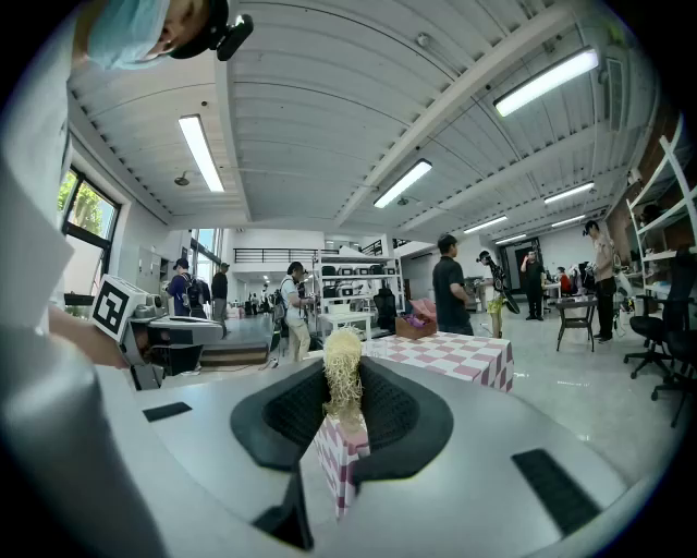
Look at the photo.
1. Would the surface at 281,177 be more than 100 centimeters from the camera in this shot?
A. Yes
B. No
A
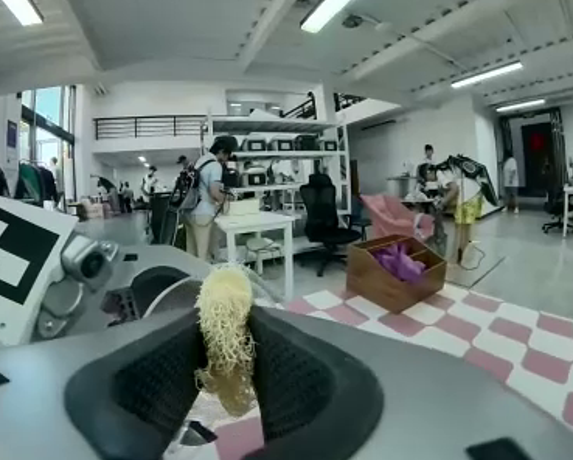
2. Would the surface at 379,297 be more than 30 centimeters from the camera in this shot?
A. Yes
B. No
A
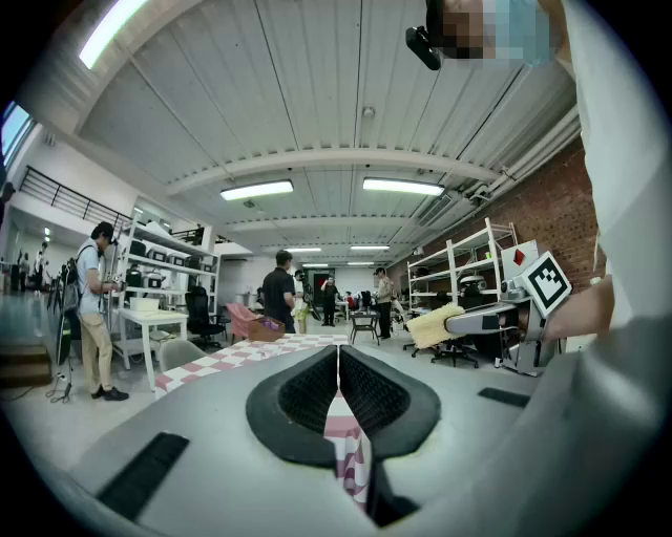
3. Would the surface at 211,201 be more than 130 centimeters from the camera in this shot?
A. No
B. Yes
B
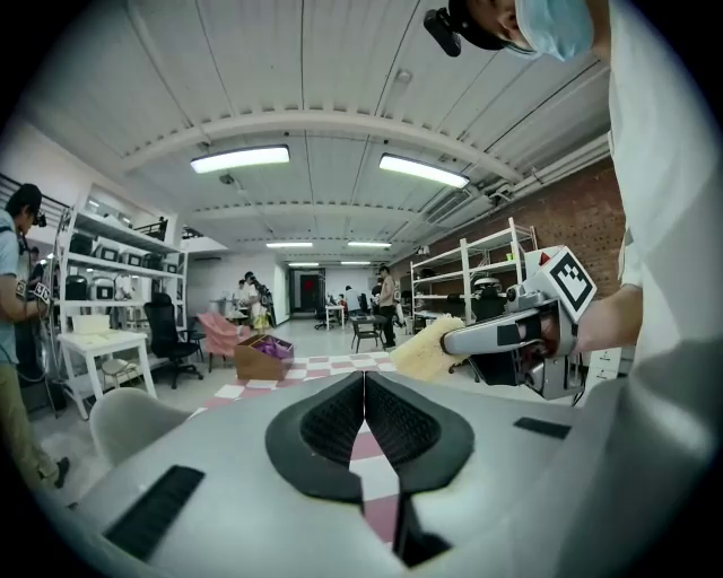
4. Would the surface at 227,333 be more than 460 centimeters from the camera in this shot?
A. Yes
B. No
B
